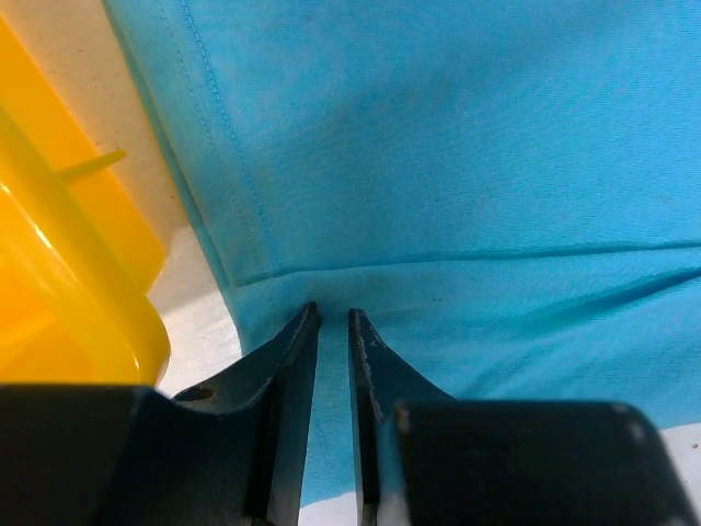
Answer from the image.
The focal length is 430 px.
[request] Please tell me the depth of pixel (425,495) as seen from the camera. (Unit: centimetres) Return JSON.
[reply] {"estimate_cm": 2.9}
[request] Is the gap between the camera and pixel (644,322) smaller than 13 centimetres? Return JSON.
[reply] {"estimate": false}
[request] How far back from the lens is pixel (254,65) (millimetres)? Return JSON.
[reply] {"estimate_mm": 121}
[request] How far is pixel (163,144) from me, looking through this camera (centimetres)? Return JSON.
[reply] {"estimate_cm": 12.8}
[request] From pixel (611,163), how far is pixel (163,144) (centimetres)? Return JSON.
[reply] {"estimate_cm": 14.2}
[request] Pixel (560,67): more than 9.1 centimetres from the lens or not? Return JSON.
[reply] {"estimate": true}
